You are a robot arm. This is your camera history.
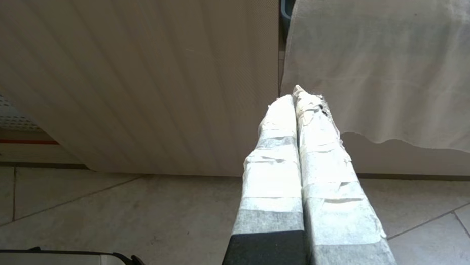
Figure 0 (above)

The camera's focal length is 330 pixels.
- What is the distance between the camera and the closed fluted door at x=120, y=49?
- 391 mm.
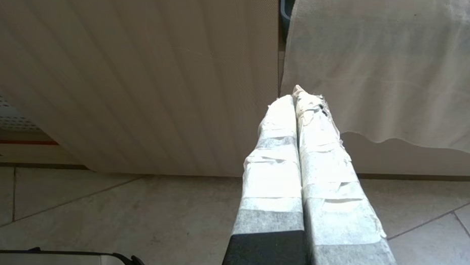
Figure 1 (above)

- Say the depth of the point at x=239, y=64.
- 388 mm.
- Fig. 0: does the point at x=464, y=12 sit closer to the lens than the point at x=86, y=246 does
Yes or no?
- Yes.
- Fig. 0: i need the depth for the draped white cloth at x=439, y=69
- 384 mm.
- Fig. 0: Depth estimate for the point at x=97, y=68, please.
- 429 mm.
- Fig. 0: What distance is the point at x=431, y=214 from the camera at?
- 673 mm.
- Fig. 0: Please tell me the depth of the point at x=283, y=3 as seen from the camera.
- 357 mm.
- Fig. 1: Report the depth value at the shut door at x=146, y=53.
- 393 mm.
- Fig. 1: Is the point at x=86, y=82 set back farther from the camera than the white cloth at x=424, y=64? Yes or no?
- Yes.
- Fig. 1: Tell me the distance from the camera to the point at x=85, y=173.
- 828 mm.
